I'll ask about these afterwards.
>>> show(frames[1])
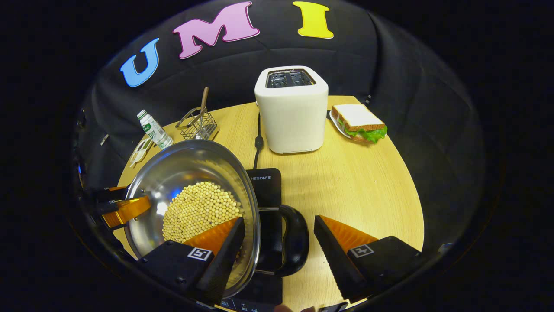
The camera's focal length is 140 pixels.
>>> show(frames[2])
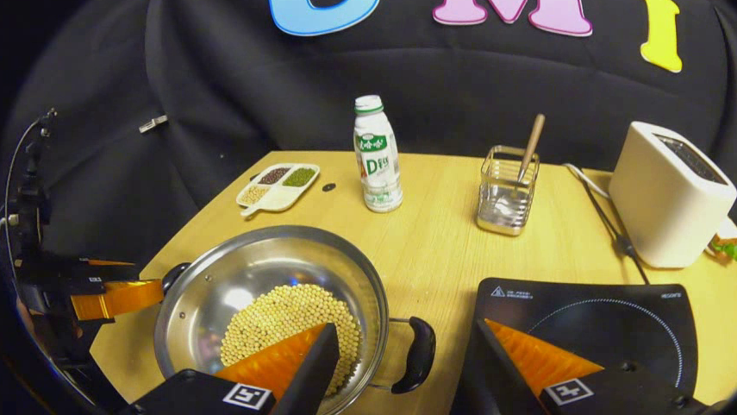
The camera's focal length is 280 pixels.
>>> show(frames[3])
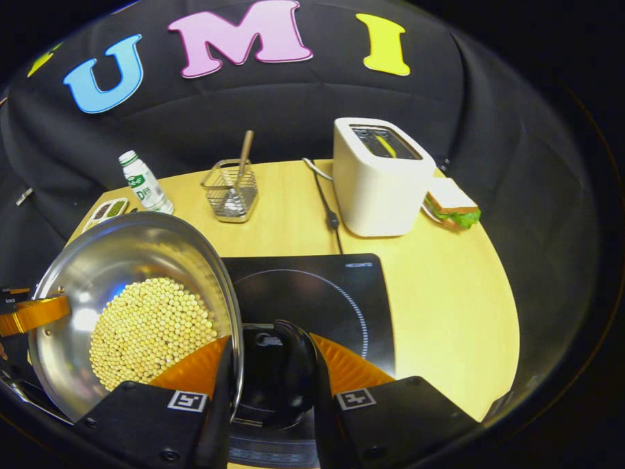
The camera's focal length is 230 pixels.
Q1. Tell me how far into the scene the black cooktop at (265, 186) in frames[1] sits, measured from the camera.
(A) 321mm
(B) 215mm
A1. (B)

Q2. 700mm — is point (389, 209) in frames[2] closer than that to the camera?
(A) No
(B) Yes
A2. (B)

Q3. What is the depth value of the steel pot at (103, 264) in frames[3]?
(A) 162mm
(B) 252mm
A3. (A)

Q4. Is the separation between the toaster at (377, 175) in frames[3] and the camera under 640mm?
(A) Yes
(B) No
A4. (A)

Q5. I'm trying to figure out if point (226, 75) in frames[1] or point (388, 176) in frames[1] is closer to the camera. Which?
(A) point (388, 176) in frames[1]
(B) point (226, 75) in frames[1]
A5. (A)

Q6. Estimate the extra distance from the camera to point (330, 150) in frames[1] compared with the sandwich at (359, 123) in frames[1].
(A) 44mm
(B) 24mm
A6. (A)

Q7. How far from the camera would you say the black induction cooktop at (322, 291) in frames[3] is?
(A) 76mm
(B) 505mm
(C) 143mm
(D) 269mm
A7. (D)

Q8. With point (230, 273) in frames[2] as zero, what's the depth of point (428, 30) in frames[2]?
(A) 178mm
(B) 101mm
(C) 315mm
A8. (A)

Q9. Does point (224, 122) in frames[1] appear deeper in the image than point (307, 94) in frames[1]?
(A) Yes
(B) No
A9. (A)

